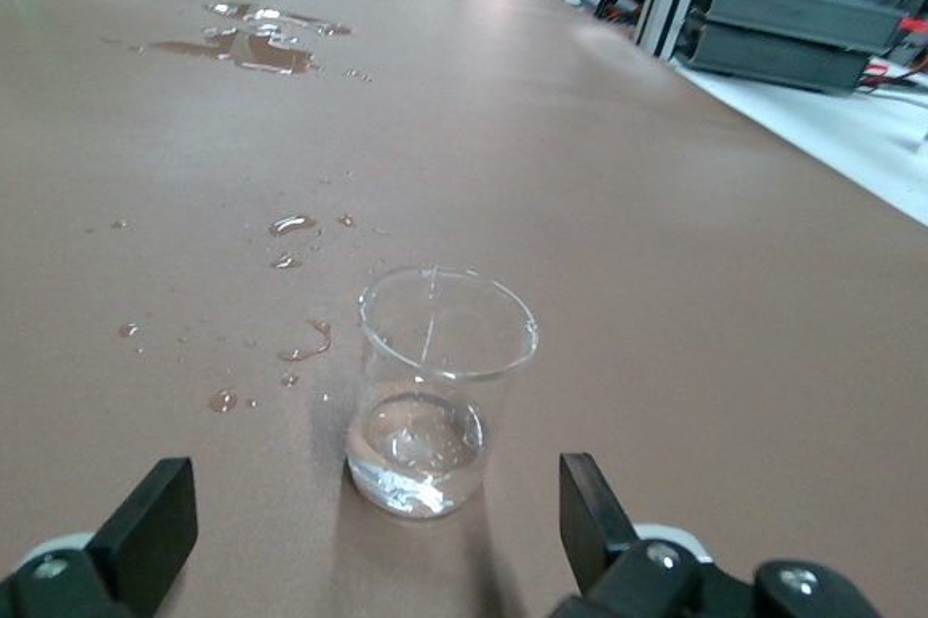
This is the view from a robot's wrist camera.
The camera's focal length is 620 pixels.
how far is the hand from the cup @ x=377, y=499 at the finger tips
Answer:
3.2 cm
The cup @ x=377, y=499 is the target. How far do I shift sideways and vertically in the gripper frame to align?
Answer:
0.2 cm left, then 2.3 cm down
